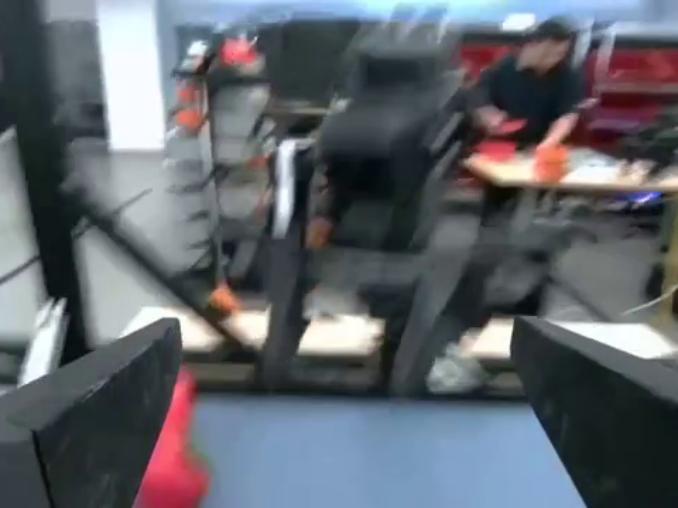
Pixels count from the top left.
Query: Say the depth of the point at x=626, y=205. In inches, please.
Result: 140.2 inches
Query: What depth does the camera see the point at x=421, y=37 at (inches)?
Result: 10.5 inches
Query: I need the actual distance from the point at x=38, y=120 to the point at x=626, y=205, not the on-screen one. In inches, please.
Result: 156.9 inches
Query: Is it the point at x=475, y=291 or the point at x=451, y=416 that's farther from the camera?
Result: the point at x=451, y=416
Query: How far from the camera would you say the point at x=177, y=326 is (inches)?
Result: 4.0 inches
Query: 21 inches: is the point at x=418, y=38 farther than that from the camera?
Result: nope
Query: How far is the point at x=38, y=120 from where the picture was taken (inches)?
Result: 15.0 inches
